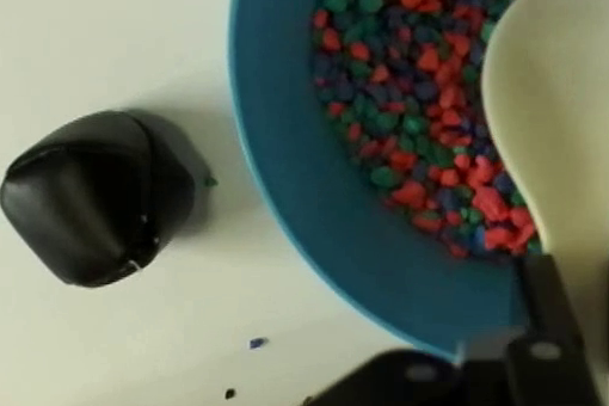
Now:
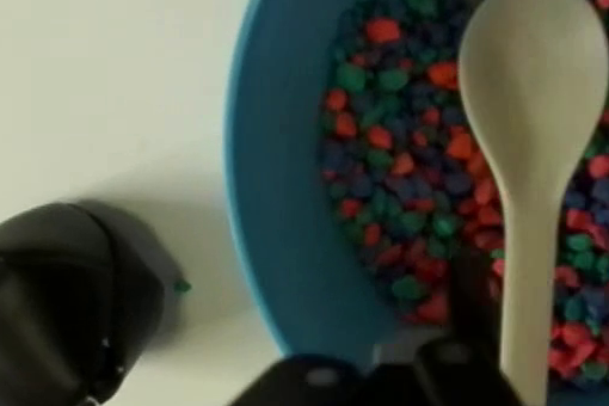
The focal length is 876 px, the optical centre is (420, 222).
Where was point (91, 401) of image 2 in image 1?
[133, 265]
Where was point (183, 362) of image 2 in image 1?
[212, 247]
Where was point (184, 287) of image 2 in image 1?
[211, 182]
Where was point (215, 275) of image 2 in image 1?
[232, 171]
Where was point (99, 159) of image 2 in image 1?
[142, 75]
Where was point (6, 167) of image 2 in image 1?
[68, 82]
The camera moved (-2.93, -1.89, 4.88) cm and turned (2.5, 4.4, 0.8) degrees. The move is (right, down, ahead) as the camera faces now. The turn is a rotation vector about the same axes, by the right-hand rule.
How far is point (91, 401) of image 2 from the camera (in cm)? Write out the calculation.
Match in image 1: (133, 265)
Lens distortion: small
With the camera's turn undone = (133, 265) rotated by (-2.5, -4.4, -0.8) degrees = (56, 310)
Shift in y = 310 - 401 = -91 px
Pixels from centre = 310 - 222 = 88 px
Depth = (focal length * move down - pixels from centre * move ahead) / shift = (876 * (-1.89) - 88 * 4.88) / (-91) = (-1655.64 - 429.44) / (-91) = -2085.08 / (-91) = 22.9 cm
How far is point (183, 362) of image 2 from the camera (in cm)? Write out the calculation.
Match in image 1: (212, 247)
Lens distortion: small
With the camera's turn undone = (212, 247) rotated by (-2.5, -4.4, -0.8) degrees = (140, 290)
Shift in y = 290 - 362 = -72 px
Pixels from centre = 290 - 222 = 68 px
Depth = (focal length * move down - pixels from centre * move ahead) / shift = (876 * (-1.89) - 68 * 4.88) / (-72) = (-1655.64 - 331.84) / (-72) = -1987.48 / (-72) = 27.6 cm
